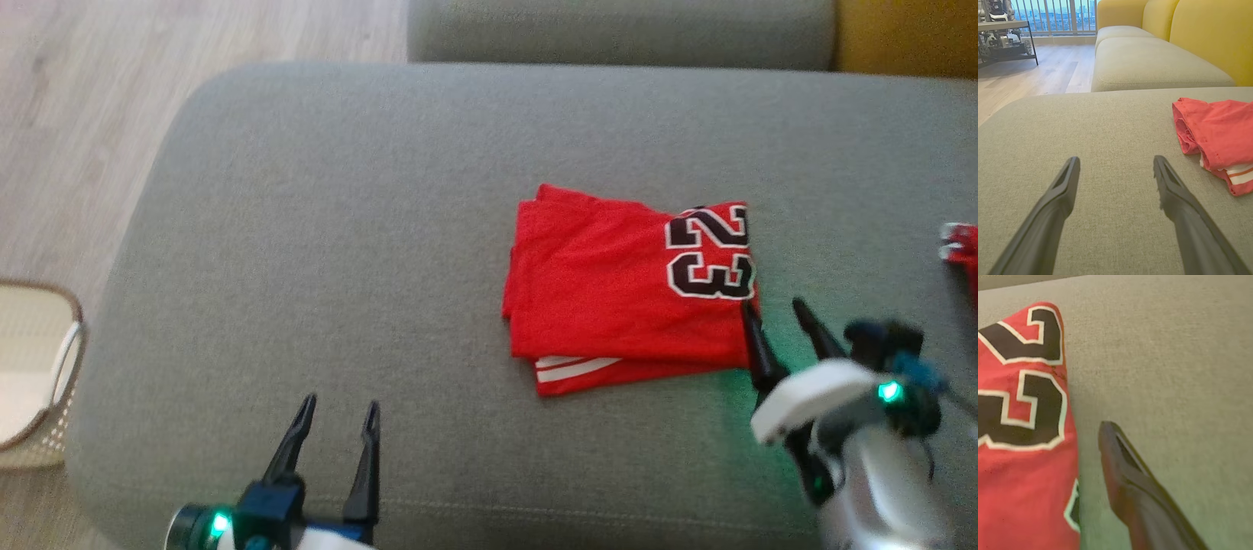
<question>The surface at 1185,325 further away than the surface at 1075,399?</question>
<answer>Yes.</answer>
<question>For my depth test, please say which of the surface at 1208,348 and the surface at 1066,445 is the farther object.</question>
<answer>The surface at 1208,348.</answer>
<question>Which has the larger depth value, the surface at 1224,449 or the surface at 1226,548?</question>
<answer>The surface at 1224,449.</answer>
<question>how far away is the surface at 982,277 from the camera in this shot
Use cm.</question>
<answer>51 cm.</answer>
